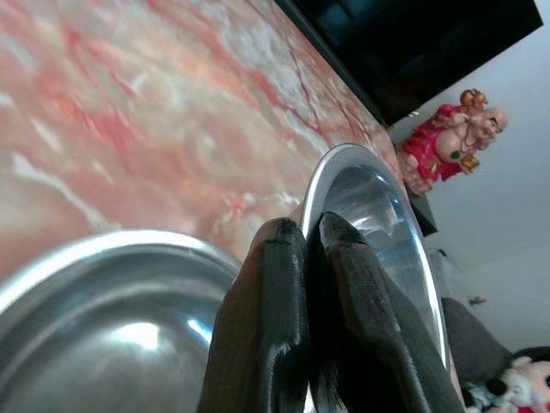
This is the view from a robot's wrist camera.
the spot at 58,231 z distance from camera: 18.3 cm.
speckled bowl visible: False.
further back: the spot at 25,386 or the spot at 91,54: The spot at 91,54.
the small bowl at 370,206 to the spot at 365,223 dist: 0.9 cm.
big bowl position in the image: 113,309
